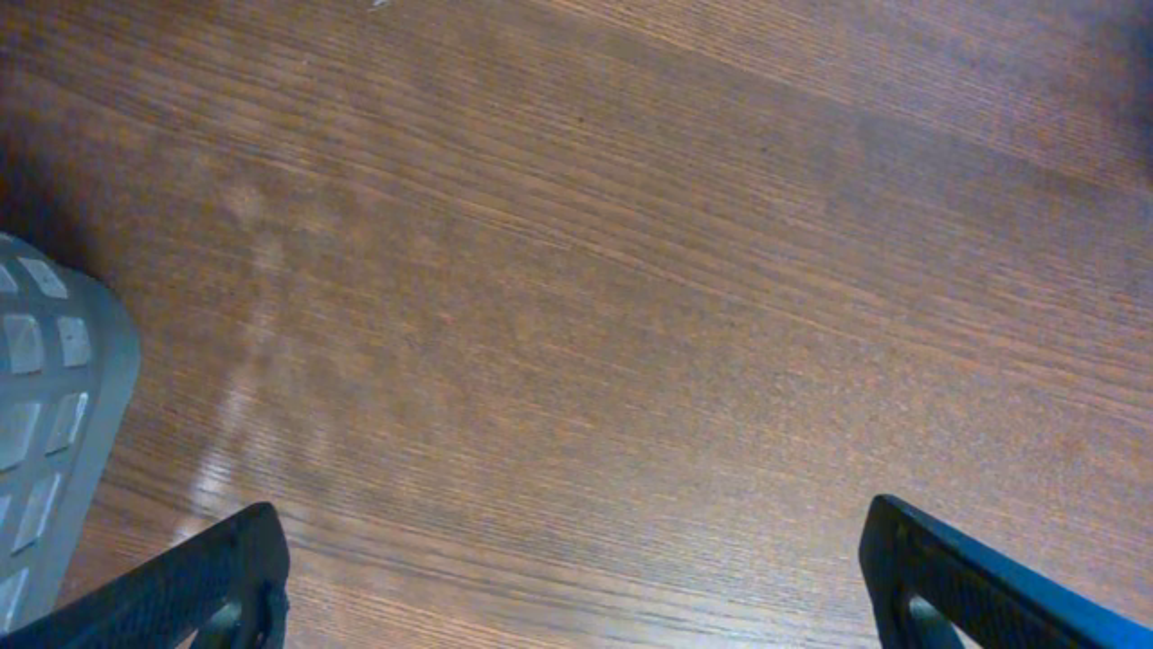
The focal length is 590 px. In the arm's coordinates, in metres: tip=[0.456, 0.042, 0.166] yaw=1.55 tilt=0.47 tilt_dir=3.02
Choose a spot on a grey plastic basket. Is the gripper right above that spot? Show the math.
Grey plastic basket: pixel (69, 345)
Spot straight below the gripper: (557, 404)
Offset right in the image ≈ -0.172 m
Offset up in the image ≈ 0.026 m
Image right, in the arm's axes = (cos(yaw), sin(yaw)) = (cos(1.55), sin(1.55)) = (0.021, 1.000)
Image up, in the arm's axes = (-sin(yaw), cos(yaw)) = (-1.000, 0.021)
Move = offset right × image right + offset up × image up = -0.172 × (0.021, 1.000) + 0.026 × (-1.000, 0.021) = (-0.030, -0.171) m
Target = tip + move = (0.456, 0.042) + (-0.030, -0.171) = (0.426, -0.129) m
Length of the move = √((-0.030)² + (-0.171)²) = 0.174 m
Lined up (within 0.02 m)? 0.174 ≥ 0.02, so no
